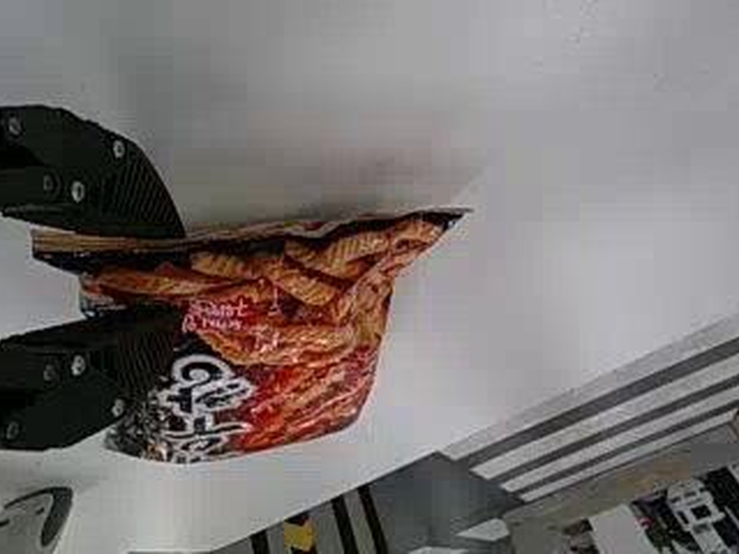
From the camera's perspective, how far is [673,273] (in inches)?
16.86

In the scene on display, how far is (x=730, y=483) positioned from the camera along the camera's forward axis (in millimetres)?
7463

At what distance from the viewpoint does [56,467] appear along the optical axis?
0.368 meters

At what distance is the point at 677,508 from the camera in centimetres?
761.7

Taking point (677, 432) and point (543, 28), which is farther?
point (677, 432)

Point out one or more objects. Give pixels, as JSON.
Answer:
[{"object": "bag", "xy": [303, 356]}]

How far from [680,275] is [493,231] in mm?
224

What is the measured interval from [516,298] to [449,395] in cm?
15.2

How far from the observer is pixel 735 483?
24.430ft

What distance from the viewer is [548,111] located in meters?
0.250

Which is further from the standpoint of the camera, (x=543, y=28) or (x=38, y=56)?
(x=543, y=28)

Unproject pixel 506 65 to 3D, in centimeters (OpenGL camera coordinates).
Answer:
(6.0, 9.3, -22.3)

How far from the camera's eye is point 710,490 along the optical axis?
24.718 feet

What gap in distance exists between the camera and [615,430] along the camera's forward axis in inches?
169.31

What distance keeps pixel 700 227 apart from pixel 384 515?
443.6 centimetres

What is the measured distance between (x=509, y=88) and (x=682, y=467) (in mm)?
7449

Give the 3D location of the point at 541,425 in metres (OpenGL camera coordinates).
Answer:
(1.178, -1.029, -3.533)

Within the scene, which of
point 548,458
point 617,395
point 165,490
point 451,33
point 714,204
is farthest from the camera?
point 548,458
